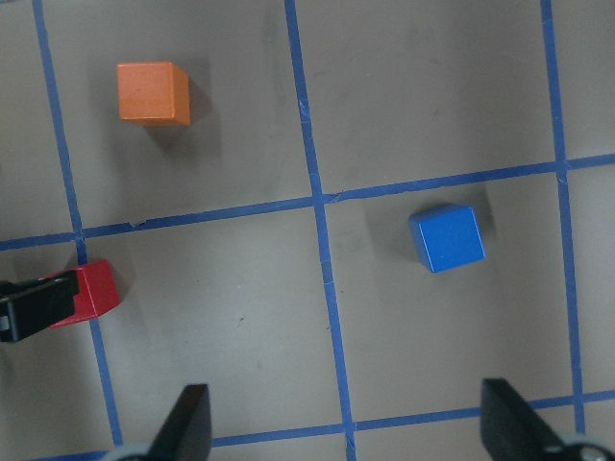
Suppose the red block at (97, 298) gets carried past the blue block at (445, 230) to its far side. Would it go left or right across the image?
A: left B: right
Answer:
B
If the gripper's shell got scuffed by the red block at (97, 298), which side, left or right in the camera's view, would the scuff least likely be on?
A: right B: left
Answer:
A
